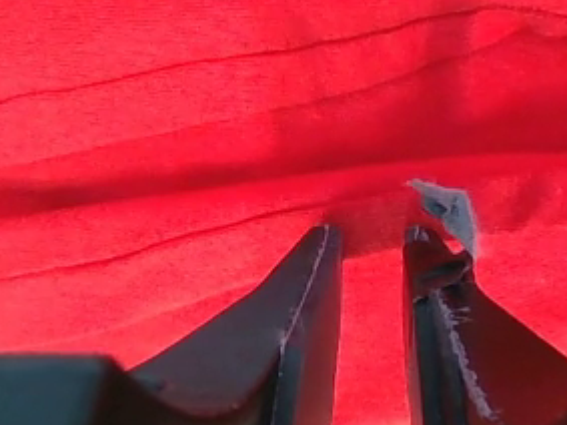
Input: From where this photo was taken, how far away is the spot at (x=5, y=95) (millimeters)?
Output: 161mm
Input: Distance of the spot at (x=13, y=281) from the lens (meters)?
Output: 0.176m
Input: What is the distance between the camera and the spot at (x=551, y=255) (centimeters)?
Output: 14.9cm
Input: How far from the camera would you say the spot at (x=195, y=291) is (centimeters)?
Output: 16.5cm
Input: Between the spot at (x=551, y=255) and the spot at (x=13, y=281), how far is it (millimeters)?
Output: 112mm
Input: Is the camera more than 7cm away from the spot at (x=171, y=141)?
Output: Yes
